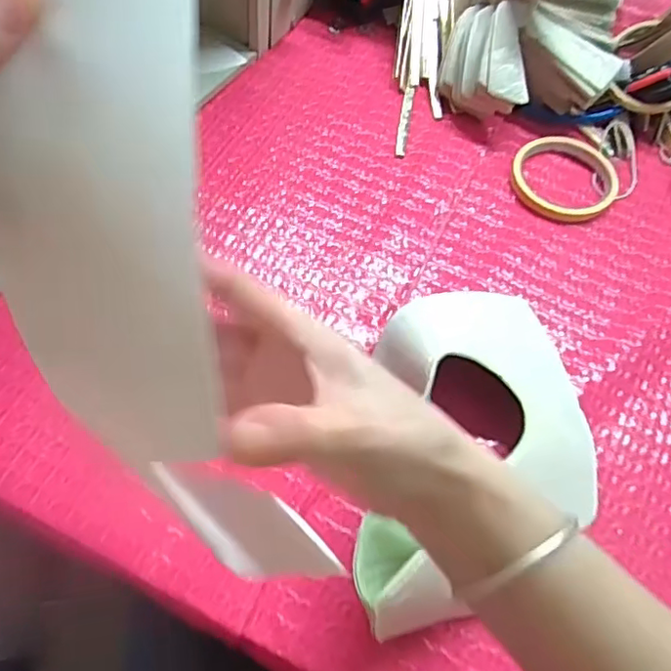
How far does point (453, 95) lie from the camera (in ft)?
1.92

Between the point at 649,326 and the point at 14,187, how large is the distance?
470mm

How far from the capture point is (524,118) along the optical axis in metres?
0.61

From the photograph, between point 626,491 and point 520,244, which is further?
point 520,244

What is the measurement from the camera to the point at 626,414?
0.45m

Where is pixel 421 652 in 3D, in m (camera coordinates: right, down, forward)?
(0.049, 0.187, 0.347)

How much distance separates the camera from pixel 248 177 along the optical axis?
530mm

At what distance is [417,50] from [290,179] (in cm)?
20.6

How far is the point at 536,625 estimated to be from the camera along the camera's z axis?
0.729 ft

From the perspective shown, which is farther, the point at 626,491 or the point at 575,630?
the point at 626,491

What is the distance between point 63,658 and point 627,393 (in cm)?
96.6

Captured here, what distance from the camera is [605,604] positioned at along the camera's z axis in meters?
0.22

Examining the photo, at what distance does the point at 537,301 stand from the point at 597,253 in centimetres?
8.3

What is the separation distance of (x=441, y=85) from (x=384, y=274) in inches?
8.99

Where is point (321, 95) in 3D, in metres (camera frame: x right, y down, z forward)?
(-0.016, -0.234, 0.598)

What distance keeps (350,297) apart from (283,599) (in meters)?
0.23

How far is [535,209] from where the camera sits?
0.54m

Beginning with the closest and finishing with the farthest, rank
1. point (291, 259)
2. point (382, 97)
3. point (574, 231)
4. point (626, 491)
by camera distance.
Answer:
point (626, 491) < point (291, 259) < point (574, 231) < point (382, 97)

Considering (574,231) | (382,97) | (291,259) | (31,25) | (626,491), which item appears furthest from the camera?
(382,97)

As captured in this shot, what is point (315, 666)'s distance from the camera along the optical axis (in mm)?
334

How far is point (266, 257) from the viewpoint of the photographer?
18.99 inches

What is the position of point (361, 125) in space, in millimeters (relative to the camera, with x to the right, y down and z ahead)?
(22, -197, 580)

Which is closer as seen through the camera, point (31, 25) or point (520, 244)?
point (31, 25)
